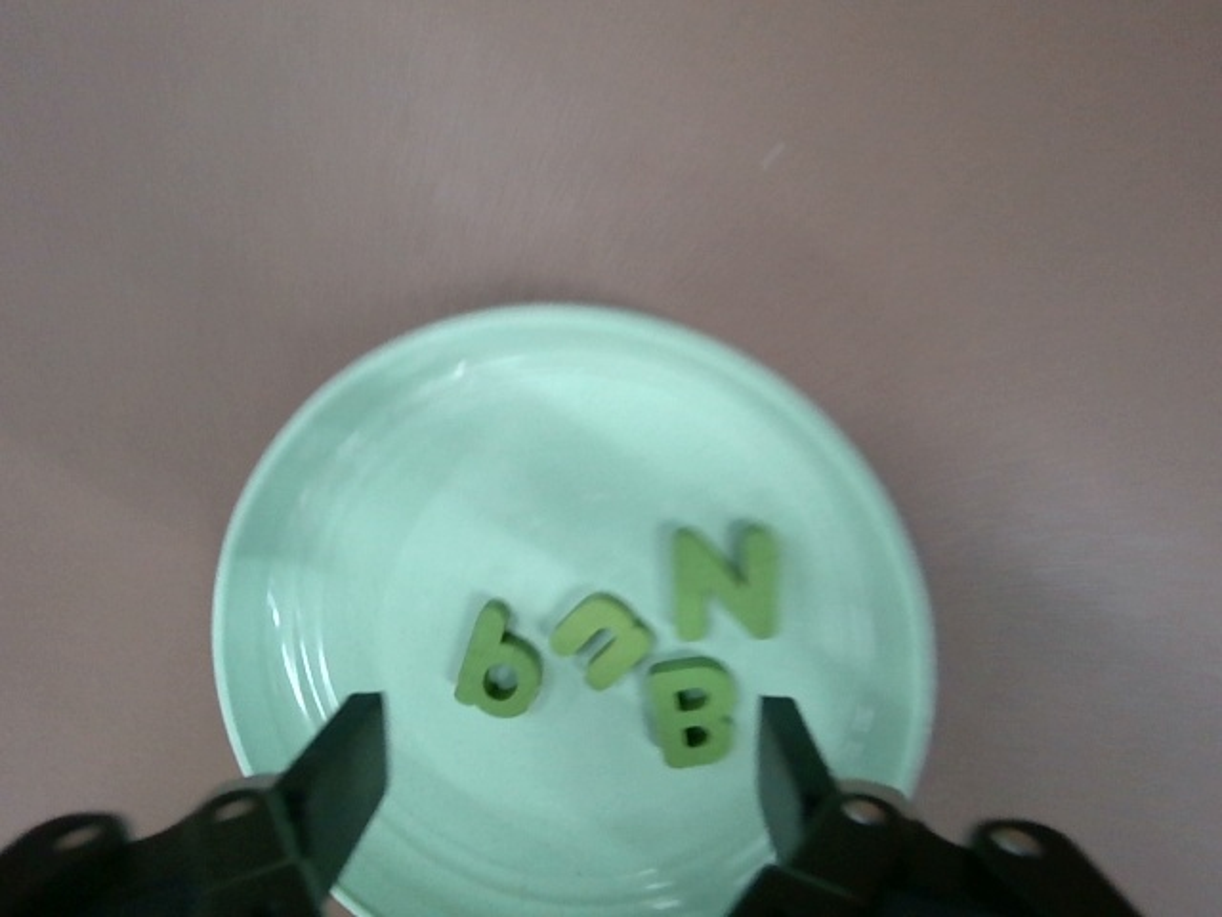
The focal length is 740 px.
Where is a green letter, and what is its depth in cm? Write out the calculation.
Position in the image: (503, 669)
Edges: (468, 649), (541, 672)
Apparent size = sqrt((541 - 468)^2 + (672 - 649)^2) = 77 px
Real size ≈ 2.3 cm
Distance = focal length * real size / apparent size = 740 * 2.3 / 77 = 22.1 cm
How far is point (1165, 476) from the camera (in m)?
0.21
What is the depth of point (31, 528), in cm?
24.0
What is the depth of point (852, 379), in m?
0.21
